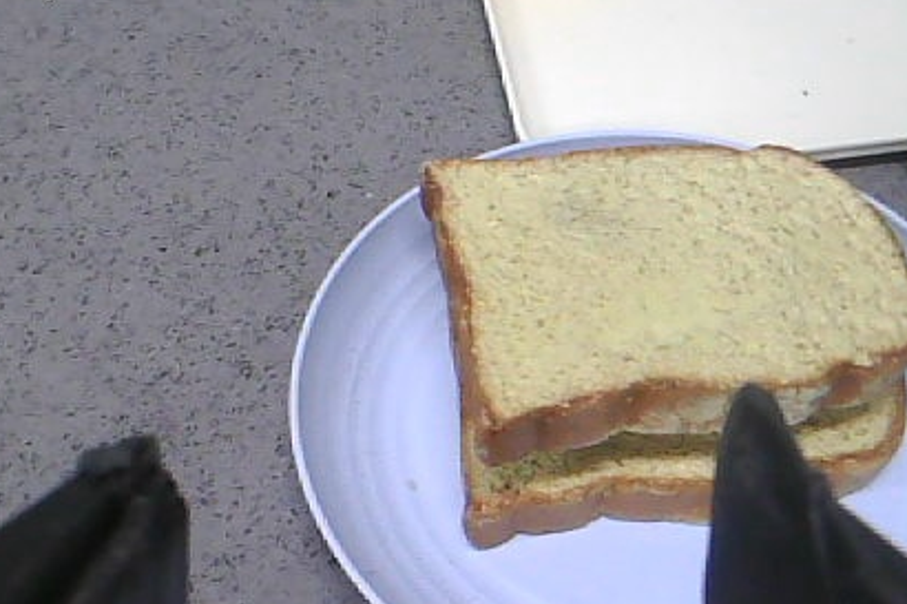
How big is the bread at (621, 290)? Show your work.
Actual size ≈ 14.4 cm
Opposite edges: (453, 314), (904, 252)
Size in the image = √((904 − 453)² + (314 − 252)²) = 455 px
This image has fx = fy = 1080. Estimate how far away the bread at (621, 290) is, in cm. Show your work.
Distance from the camera = focal length × actual size ÷ size in the image = 1080 × 14.4 ÷ 455 = 34.2 cm
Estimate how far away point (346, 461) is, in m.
0.331
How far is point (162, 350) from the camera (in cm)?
38.4
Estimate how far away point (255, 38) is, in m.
0.508
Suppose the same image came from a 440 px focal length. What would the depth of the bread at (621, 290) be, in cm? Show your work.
Distance from the camera = focal length × actual size ÷ size in the image = 440 × 14.4 ÷ 455 = 13.9 cm
